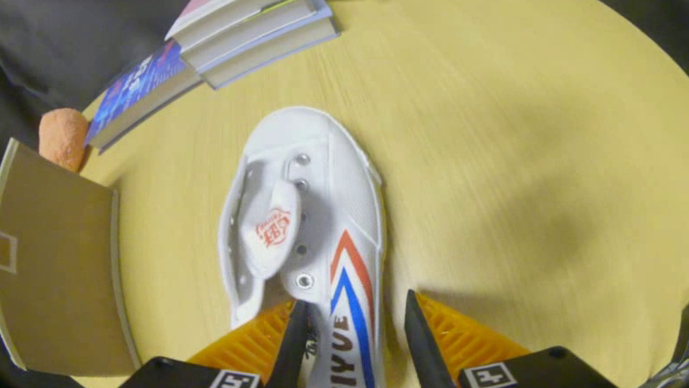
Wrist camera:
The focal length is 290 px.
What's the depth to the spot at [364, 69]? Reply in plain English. The spot at [364, 69] is at a depth of 246 mm.
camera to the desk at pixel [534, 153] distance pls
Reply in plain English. The camera sees the desk at pixel [534, 153] at a depth of 174 mm.
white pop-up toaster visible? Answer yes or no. no
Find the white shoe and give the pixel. [313, 250]
